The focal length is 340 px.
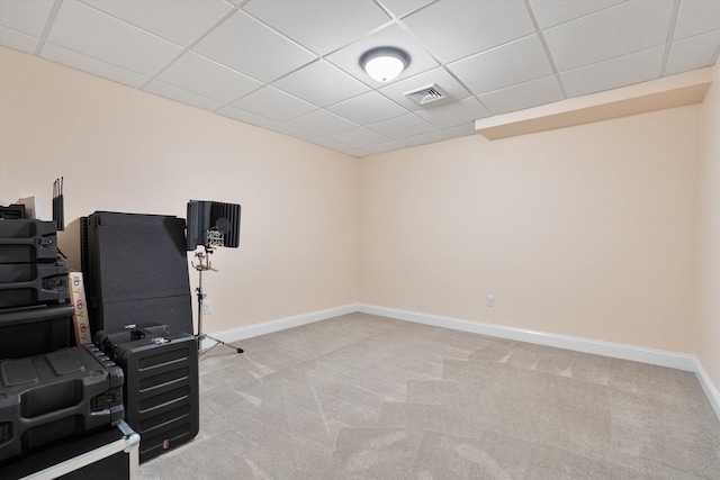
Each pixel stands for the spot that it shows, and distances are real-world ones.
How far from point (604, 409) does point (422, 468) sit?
147 cm

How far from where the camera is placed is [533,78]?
9.20 ft

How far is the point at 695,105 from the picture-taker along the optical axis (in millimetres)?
3012

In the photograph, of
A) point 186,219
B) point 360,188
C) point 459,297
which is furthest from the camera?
point 360,188

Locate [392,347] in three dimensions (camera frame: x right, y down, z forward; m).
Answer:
(0.34, 1.14, 3.65)

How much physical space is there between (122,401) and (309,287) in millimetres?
3252

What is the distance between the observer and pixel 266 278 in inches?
164

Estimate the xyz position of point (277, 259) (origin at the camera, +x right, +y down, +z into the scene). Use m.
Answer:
(-1.03, 0.24, 4.30)

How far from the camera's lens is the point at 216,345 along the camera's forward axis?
356 centimetres

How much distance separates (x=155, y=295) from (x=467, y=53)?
2.81 m

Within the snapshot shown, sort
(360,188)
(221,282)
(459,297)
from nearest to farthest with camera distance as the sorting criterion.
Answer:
1. (221,282)
2. (459,297)
3. (360,188)

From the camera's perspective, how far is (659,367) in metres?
3.11

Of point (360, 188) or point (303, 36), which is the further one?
point (360, 188)

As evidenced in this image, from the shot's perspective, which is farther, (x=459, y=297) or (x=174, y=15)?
(x=459, y=297)

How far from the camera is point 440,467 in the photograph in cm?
174

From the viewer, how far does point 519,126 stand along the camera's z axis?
3658mm

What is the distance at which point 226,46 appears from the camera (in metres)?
2.37

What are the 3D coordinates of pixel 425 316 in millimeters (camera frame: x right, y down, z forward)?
(899, 1045, 4707)

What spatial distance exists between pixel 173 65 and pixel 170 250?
141 centimetres

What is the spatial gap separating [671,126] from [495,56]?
6.43 feet

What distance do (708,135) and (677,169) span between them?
0.39 m

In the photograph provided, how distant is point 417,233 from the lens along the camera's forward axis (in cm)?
486

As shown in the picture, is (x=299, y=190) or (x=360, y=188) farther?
(x=360, y=188)
